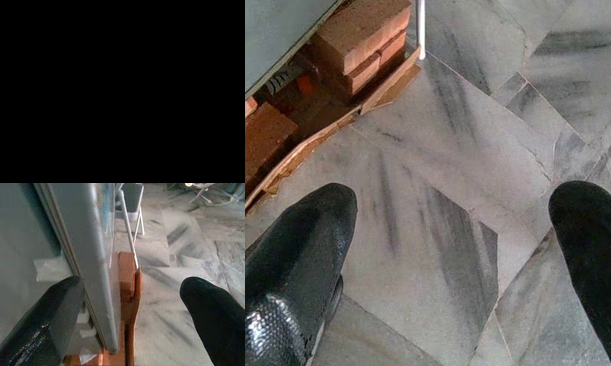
What's the distance to the spot at pixel (163,280) from the camera position? Measure in metres. Answer in JSON.
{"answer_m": 0.996}
Depth check: which is nearer the camera, the spot at pixel (146,293) or the fridge door at (97,278)? Answer in JSON.
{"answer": "fridge door at (97,278)"}
In terms of distance from the camera, does the spot at pixel (64,216) exceed the spot at pixel (173,269)? Answer in JSON.
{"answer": false}
For my depth test, please say which of the spot at pixel (161,262) and the spot at pixel (191,347) is the farther object. Answer in JSON.
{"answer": "spot at pixel (161,262)"}
Along the viewing direction, how far away is the spot at pixel (209,294)? Measure in metres. Answer in JSON.
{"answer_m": 0.073}
